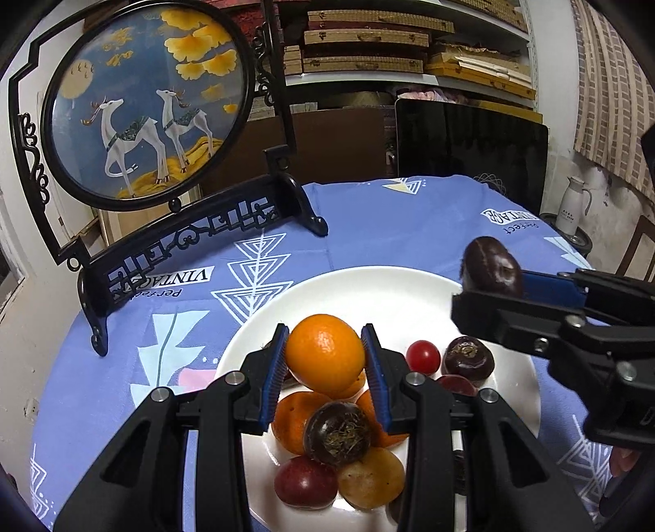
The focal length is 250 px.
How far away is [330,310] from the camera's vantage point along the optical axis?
0.244 meters

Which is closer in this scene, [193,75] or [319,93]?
[193,75]

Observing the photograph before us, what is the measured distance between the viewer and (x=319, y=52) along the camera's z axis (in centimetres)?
75.1

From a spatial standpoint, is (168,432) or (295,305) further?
(295,305)

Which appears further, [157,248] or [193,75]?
[157,248]

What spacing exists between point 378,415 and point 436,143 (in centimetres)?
111.6

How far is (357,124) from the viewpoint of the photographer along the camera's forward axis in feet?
3.028

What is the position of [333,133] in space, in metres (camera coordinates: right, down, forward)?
(0.037, -0.564, 0.939)

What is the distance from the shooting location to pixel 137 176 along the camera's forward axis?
0.240m

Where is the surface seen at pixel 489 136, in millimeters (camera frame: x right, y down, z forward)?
(768, -614, 858)

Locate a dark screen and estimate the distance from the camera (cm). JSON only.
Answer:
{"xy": [470, 147], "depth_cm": 89.9}

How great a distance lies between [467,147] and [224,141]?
3.462 feet

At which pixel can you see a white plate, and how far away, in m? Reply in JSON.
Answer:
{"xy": [368, 295], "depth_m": 0.251}

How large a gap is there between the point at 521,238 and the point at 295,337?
0.399 meters

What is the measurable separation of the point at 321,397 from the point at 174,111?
34.8 centimetres

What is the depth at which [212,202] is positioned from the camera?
326 mm

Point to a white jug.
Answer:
(573, 208)

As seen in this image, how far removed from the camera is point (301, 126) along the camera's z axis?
91.7cm

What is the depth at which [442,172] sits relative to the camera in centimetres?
97.5

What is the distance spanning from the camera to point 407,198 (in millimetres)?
457
